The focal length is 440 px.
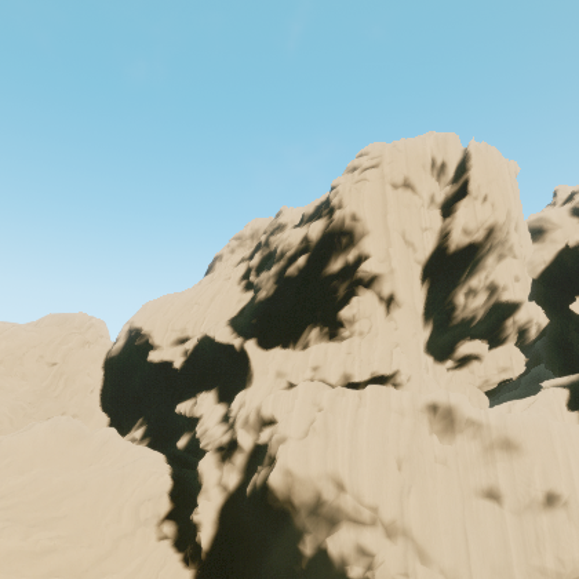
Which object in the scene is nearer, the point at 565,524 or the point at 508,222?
the point at 565,524

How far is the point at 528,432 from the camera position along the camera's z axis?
1013 inches

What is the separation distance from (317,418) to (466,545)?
924 cm

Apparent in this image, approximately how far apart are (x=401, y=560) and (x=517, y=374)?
72.6 feet

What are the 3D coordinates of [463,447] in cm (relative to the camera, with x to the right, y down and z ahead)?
(926, 859, 2587)

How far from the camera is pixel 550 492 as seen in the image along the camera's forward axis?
24465 mm

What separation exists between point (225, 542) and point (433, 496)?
12011mm

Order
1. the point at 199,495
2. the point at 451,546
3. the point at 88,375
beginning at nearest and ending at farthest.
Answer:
1. the point at 451,546
2. the point at 199,495
3. the point at 88,375

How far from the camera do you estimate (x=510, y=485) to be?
24.9m

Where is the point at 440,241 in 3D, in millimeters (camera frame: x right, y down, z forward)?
(10986, -3581, 34673)

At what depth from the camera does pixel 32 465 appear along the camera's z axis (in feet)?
97.9

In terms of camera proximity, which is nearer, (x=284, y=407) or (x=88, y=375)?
(x=284, y=407)

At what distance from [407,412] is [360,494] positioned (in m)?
5.23

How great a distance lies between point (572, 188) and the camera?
6550cm

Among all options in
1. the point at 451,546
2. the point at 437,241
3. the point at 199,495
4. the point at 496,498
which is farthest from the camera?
the point at 437,241

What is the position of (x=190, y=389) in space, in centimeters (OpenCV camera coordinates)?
(-906, 900, 3913)

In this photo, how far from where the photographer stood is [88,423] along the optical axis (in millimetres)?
43491

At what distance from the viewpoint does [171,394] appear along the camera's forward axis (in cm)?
4069

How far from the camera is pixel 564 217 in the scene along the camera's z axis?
168ft

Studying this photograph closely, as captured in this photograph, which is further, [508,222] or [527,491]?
[508,222]

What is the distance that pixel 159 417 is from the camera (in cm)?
4137

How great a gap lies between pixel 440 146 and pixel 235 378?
24.2 metres

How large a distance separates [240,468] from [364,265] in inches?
618
